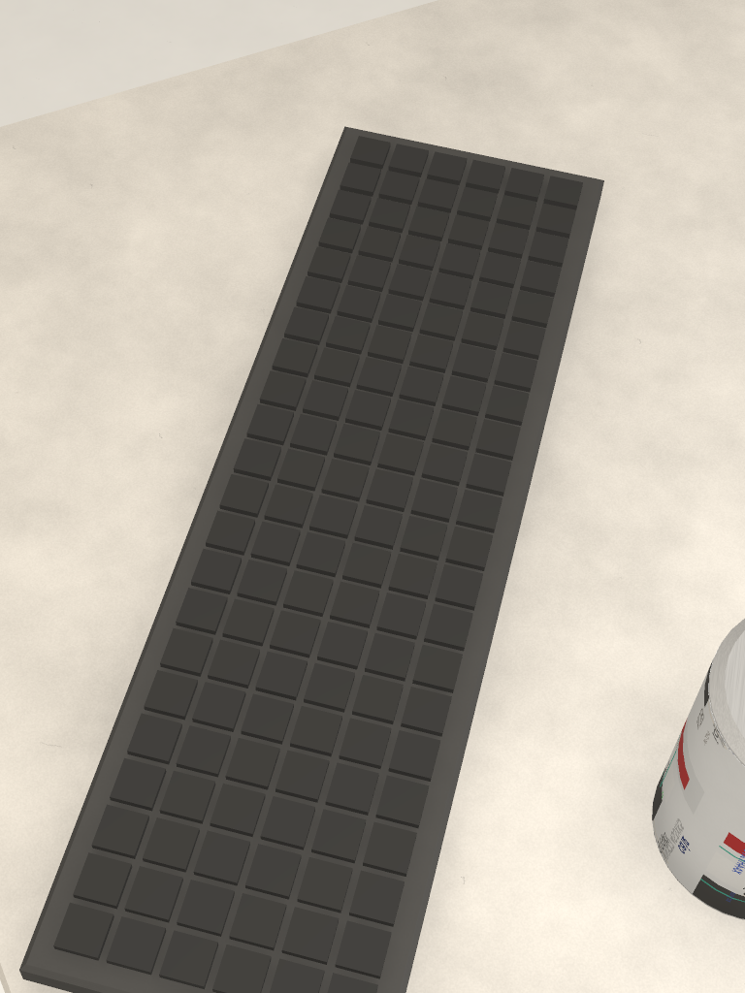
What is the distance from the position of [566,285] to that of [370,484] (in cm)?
14.4

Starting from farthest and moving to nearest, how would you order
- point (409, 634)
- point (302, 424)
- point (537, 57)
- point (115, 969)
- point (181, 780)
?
point (537, 57)
point (302, 424)
point (409, 634)
point (181, 780)
point (115, 969)

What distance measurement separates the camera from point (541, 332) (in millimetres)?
718

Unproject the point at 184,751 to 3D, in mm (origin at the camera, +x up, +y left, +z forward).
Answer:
(-94, 69, 597)

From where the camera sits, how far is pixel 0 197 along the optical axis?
775mm

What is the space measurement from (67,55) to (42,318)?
119.1 centimetres

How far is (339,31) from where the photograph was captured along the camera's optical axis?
852 millimetres

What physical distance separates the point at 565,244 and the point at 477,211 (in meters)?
0.044

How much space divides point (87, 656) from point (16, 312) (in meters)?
0.183

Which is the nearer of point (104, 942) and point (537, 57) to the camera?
point (104, 942)

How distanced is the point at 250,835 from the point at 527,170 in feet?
1.190

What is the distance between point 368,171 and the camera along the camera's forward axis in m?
0.771

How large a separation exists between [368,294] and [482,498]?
0.120 meters

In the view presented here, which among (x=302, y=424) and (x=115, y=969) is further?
(x=302, y=424)

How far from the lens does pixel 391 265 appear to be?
0.741 metres

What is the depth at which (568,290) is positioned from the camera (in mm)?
737

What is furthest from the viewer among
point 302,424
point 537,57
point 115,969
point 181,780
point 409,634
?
point 537,57

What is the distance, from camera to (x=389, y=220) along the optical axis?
2.471 ft

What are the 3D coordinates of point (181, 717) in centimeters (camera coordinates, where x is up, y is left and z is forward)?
(-8.3, 7.2, 60.6)

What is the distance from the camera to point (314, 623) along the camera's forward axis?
2.066ft

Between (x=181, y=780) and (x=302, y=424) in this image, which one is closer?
(x=181, y=780)

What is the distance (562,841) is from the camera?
60.1cm

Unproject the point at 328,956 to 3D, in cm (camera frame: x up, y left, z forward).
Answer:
(-15.8, 1.5, 55.6)
